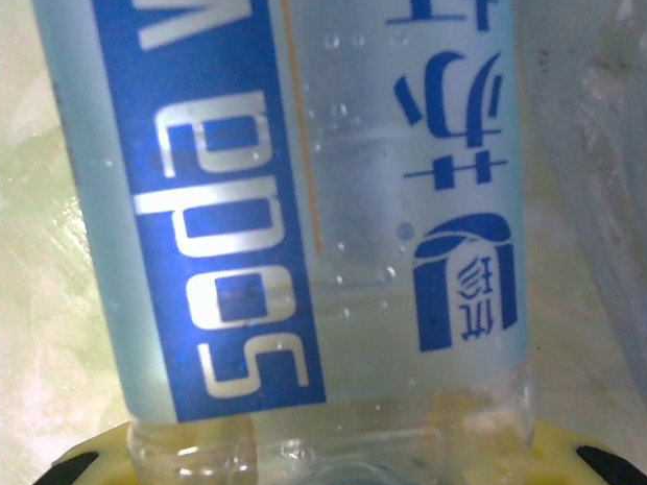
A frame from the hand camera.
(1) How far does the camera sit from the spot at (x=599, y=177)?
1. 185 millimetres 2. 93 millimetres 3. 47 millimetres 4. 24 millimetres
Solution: 2. 93 millimetres
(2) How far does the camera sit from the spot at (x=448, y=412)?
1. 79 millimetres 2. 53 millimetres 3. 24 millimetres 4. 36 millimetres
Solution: 2. 53 millimetres
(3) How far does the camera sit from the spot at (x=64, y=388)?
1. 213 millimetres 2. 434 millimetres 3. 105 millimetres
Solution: 3. 105 millimetres
